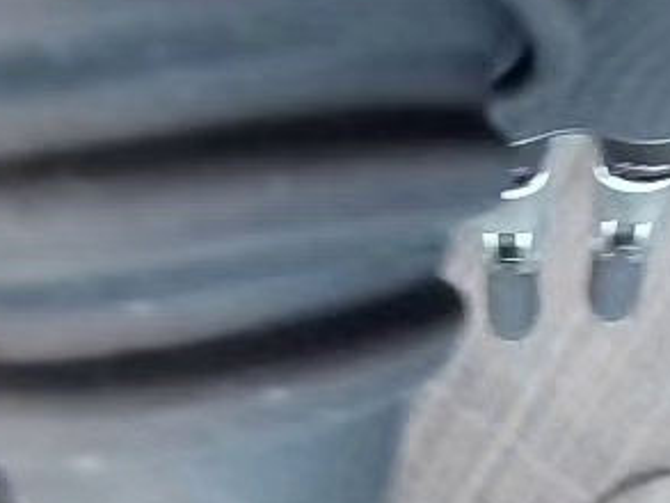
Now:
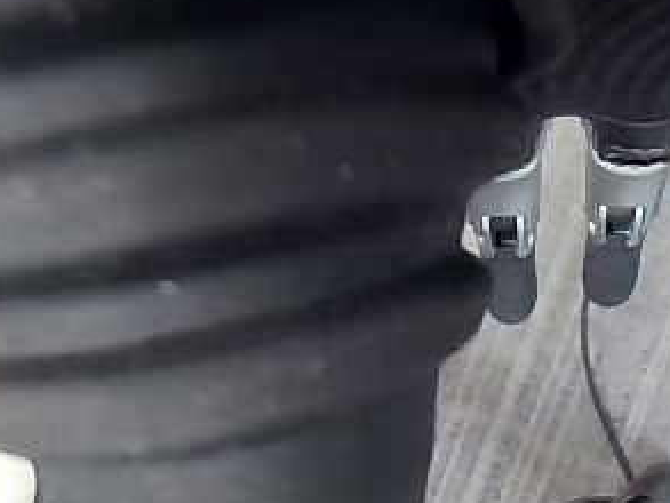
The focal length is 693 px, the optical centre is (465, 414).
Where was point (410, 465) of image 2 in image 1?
on the gripper
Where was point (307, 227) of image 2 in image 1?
on the gripper
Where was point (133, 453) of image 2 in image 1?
on the gripper
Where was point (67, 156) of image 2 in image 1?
on the gripper
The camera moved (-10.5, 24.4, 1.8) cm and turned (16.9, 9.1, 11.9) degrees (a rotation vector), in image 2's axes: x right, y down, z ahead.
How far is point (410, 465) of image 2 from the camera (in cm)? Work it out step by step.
Match in image 1: it moves with the camera, so can't triangulate
Estimated depth ≈ 6.2 cm
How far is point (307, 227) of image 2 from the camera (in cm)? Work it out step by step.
Match in image 1: it moves with the camera, so can't triangulate
Estimated depth ≈ 4.9 cm
